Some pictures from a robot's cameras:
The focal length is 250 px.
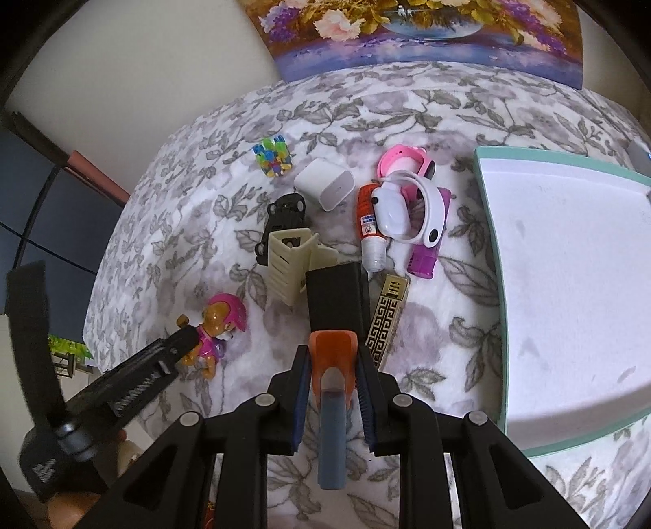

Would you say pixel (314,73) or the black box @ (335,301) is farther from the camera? pixel (314,73)
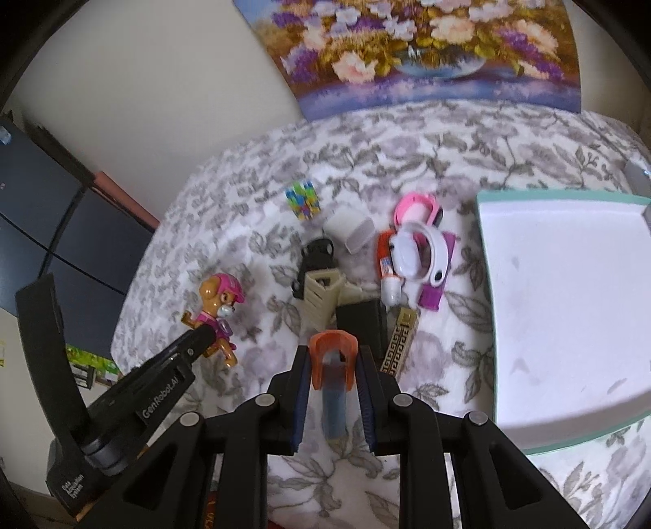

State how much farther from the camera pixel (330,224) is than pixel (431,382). 87 mm
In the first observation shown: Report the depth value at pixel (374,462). 146 mm
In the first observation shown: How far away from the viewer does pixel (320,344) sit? 113 mm
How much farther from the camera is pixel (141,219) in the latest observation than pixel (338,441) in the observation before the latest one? 1131 mm
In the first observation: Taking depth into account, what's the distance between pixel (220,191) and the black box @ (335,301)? 253 mm
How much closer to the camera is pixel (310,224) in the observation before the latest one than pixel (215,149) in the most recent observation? 446 mm
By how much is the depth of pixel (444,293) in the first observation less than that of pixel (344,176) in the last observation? 169 mm
